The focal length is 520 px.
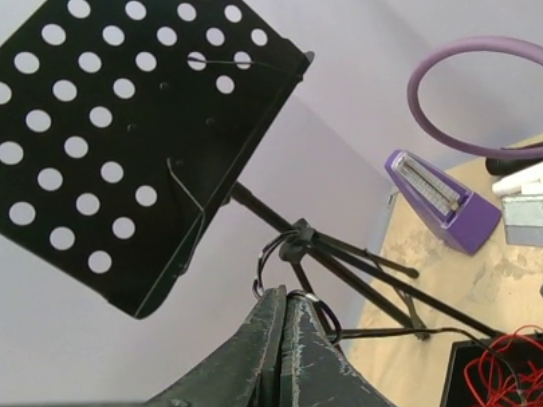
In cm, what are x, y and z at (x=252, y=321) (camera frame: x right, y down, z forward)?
(-0.4, 2.6, 11.6)

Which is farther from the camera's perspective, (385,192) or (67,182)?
(385,192)

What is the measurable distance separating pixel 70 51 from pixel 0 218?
7.41 inches

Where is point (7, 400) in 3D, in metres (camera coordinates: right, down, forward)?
(-0.340, 0.256, 0.692)

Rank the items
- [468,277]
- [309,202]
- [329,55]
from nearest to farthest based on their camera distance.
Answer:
[468,277] < [329,55] < [309,202]

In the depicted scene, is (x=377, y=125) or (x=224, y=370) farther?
(x=377, y=125)

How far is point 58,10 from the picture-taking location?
57.1 centimetres

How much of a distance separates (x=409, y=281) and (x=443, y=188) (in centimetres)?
19.9

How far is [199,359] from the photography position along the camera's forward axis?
2.748ft

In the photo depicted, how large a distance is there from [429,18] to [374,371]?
0.596 meters

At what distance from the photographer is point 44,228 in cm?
52.8

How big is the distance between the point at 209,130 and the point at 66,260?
21.3 cm

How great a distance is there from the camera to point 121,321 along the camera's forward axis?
792mm

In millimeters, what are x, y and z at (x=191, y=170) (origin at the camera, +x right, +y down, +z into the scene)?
(-90, -37, 603)

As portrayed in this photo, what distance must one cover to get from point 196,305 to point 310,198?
0.338 m

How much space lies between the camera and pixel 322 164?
1.108m

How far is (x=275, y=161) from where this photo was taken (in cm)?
103.4

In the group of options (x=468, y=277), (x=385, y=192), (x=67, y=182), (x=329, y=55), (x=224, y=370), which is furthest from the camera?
(x=385, y=192)

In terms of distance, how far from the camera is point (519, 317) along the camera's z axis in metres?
0.699

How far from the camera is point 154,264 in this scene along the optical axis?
1.860 feet

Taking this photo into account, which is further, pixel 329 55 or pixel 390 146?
pixel 390 146

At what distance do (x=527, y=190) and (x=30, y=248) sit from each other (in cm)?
45.6

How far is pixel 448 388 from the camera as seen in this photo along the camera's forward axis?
0.625 meters
